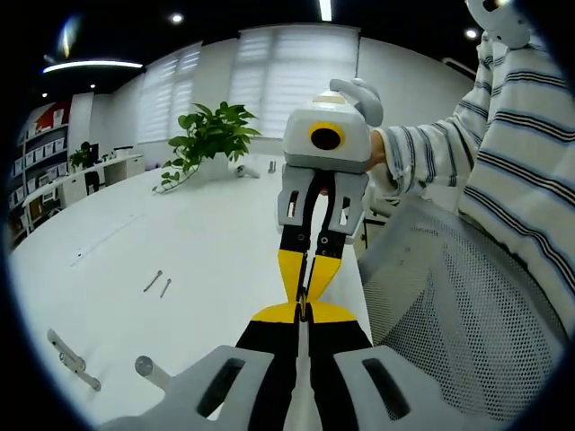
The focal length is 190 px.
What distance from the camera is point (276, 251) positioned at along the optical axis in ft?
1.161

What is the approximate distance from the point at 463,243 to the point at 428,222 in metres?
0.073

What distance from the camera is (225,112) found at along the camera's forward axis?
686 mm

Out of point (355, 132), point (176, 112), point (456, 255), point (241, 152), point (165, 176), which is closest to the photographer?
point (355, 132)

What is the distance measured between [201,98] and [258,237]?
9.588 feet

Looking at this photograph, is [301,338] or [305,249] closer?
[305,249]

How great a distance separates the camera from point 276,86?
79.99 inches

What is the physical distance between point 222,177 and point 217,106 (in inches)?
84.88

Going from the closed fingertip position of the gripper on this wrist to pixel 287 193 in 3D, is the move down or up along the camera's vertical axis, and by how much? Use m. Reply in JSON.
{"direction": "up", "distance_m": 0.082}

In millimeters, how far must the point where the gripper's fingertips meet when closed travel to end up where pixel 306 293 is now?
27

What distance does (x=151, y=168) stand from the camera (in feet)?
8.750

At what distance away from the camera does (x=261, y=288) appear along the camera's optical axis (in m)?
0.263

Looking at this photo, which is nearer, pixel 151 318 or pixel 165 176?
pixel 151 318

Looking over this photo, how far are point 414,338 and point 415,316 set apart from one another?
3.1cm

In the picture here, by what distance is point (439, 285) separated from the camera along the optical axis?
0.628 ft

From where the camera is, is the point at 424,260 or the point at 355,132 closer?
the point at 355,132

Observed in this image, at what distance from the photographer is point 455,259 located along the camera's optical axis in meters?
0.188

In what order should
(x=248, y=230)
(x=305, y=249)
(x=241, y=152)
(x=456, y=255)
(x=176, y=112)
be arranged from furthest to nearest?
(x=176, y=112)
(x=241, y=152)
(x=248, y=230)
(x=456, y=255)
(x=305, y=249)

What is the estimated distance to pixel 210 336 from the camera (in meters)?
0.173

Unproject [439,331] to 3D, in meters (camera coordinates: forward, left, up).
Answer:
(0.149, -0.163, -0.132)

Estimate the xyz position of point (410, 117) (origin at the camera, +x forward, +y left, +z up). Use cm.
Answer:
(185.3, -137.8, 129.0)

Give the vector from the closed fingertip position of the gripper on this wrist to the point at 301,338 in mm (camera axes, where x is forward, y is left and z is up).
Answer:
(83, 3, -86)

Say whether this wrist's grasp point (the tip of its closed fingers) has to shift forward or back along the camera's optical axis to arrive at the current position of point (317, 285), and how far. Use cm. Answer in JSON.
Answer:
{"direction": "forward", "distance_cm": 2.4}

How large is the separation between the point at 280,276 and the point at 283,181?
0.171 metres

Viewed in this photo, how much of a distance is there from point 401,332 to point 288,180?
0.240 meters

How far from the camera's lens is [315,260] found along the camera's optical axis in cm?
14.5

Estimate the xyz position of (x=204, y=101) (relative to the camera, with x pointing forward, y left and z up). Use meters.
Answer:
(2.169, 1.435, 1.771)
